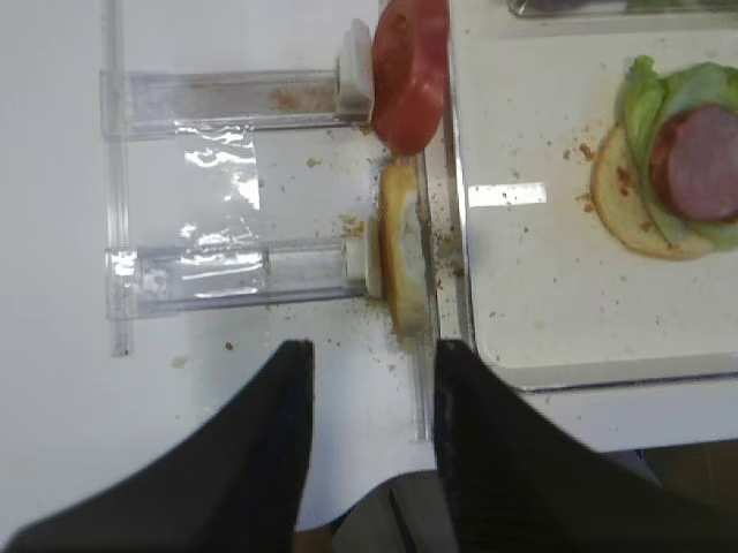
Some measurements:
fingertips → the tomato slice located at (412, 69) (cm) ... 20.6
